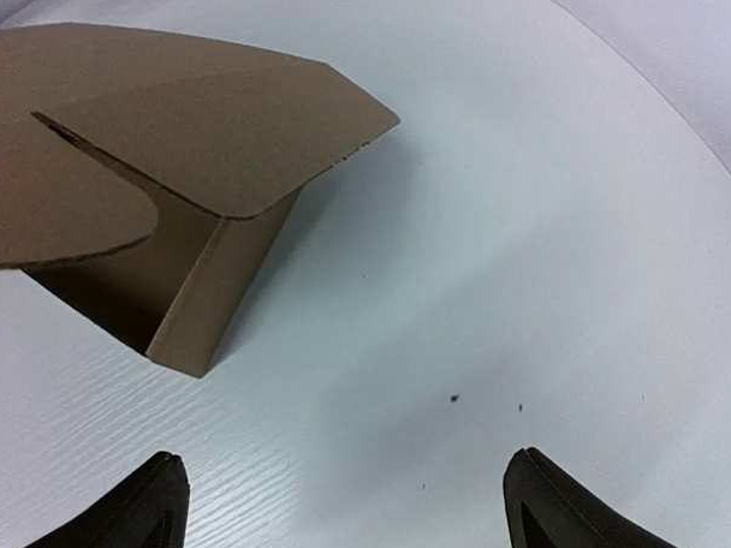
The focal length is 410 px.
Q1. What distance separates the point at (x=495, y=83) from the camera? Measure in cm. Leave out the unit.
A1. 30.2

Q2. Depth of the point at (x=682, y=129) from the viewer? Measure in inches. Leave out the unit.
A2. 11.8

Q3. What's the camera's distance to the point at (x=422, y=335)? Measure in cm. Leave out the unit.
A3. 23.0

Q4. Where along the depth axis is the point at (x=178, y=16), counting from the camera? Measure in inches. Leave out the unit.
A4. 13.2

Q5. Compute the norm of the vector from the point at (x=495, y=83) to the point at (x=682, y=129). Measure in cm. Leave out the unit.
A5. 20.0

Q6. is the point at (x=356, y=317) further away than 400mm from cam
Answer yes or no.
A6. no

